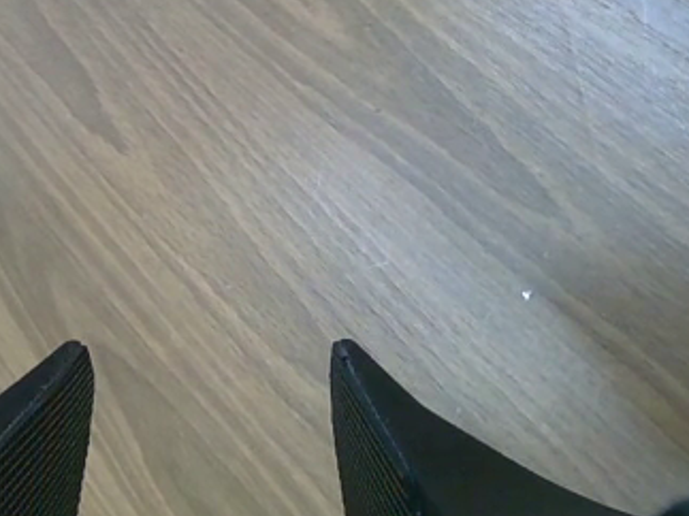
[request] distance camera pixel (476, 75)
[reply] 0.21 meters
[request] What's the depth to pixel (190, 308)?
[reply] 0.27 meters
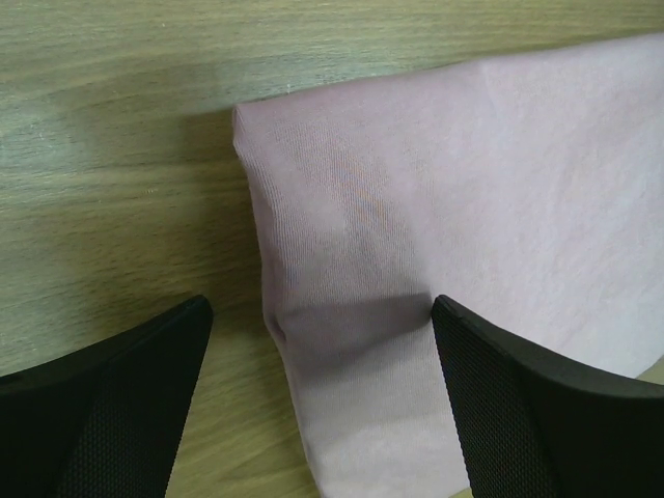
[request] distance camera pixel (254, 421)
[reply] 0.18 meters
[request] What's the depth to pixel (595, 73)?
[reply] 0.18 meters
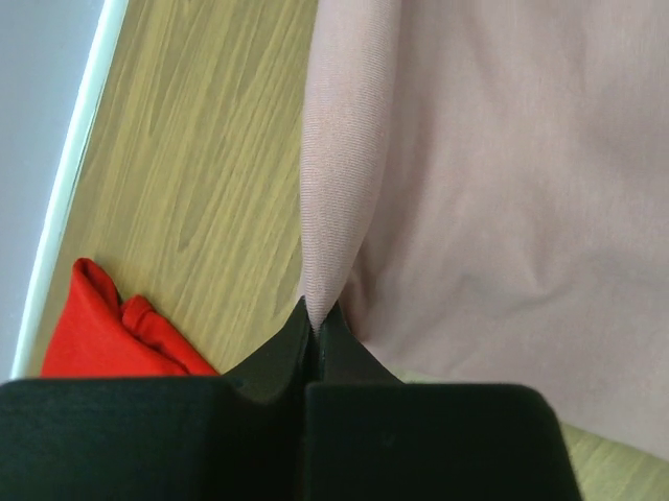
[request] distance camera pixel (111, 273)
[reply] 0.34 meters
[request] What's the depth to pixel (529, 210)?
[reply] 0.17 meters
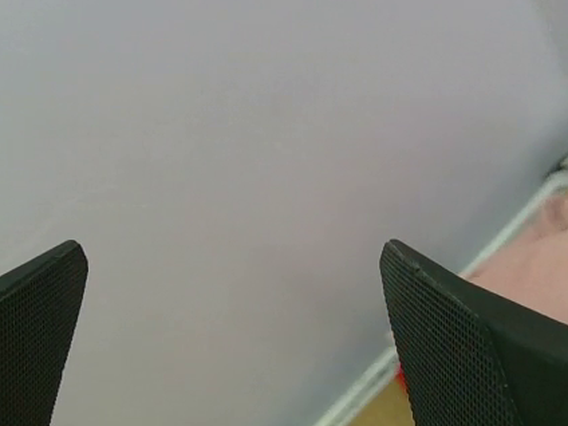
[request] distance camera pixel (164, 201)
[reply] 0.36 meters
[request] What's the depth to pixel (60, 58)?
[reply] 0.29 meters
